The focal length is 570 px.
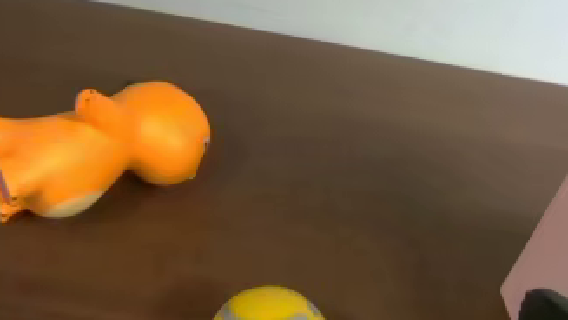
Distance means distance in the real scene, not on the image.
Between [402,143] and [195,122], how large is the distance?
0.656 ft

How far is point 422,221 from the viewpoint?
15.72 inches

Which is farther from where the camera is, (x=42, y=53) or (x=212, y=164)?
(x=42, y=53)

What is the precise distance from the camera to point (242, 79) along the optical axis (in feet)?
1.698

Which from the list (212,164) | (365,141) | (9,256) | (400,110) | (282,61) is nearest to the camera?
(9,256)

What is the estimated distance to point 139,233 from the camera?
0.337 meters

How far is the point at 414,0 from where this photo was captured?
599 millimetres

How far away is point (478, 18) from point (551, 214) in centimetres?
34.9

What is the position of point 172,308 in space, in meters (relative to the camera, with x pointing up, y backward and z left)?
(-0.077, -0.298, 0.058)

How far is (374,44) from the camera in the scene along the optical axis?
2.060 feet

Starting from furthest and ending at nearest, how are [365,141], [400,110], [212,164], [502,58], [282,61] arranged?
[502,58] → [282,61] → [400,110] → [365,141] → [212,164]

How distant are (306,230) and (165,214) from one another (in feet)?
0.295

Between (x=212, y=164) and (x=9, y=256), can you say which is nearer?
(x=9, y=256)

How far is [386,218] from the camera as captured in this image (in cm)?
39.3

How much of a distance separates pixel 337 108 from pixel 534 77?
0.276 m

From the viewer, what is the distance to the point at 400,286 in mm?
345

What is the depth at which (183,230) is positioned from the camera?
0.346 m

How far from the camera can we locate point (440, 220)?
0.403m

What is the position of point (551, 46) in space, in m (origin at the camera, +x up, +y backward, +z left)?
(0.125, -0.623, -0.292)

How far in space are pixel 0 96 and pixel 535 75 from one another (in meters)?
0.551

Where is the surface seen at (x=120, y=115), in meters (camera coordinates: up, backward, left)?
(0.026, -0.329, 0.097)

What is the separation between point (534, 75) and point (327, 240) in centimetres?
40.5

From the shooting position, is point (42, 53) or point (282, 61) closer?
point (42, 53)
